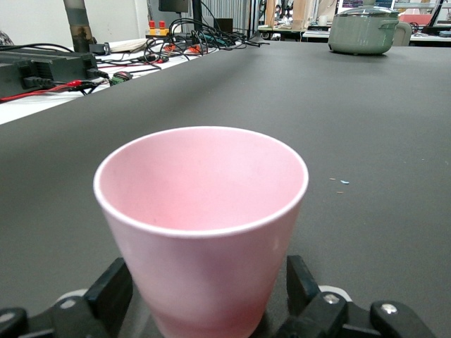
What lateral and vertical jog brings the TCP onto the line toward the cup at (x=199, y=202)? No need to be exact.
=> 0 in to the left, 2 in up.
